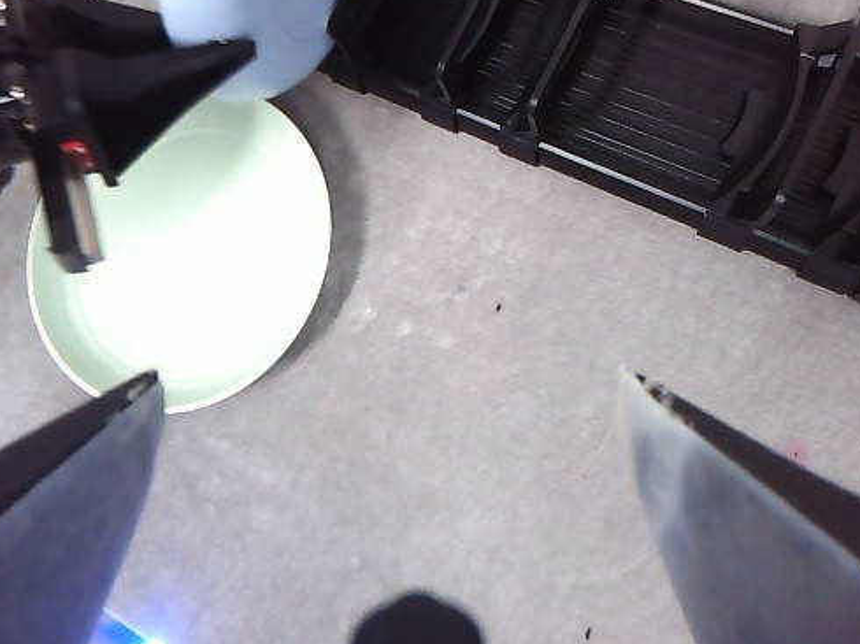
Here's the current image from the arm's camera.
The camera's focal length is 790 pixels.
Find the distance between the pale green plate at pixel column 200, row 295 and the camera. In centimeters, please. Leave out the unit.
47.9
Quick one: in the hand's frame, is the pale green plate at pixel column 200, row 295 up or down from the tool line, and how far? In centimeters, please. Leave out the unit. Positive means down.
13.3
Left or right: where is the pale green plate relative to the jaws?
left
